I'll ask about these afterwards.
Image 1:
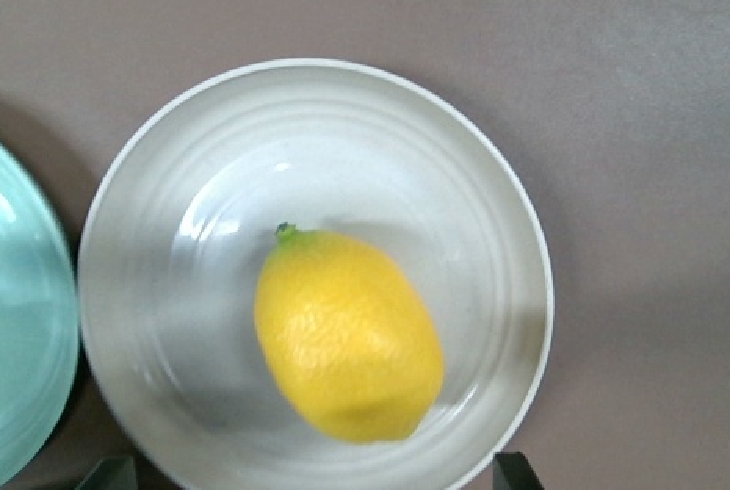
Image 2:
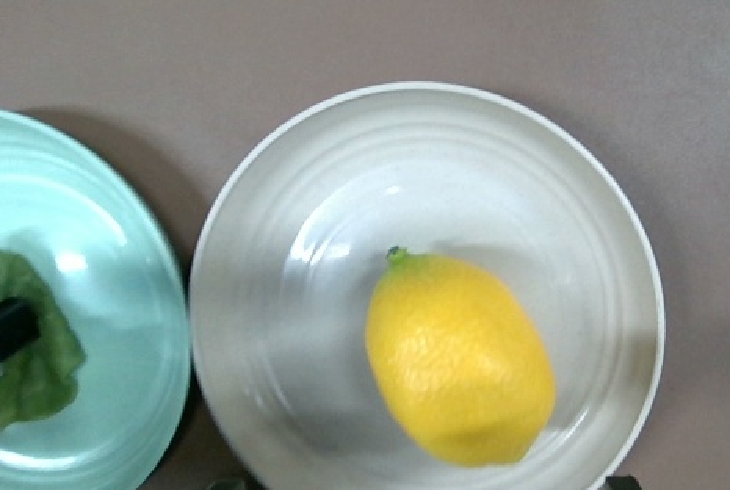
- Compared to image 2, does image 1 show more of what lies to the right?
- yes
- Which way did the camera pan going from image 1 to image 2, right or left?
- left
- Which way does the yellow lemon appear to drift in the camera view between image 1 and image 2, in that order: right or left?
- right
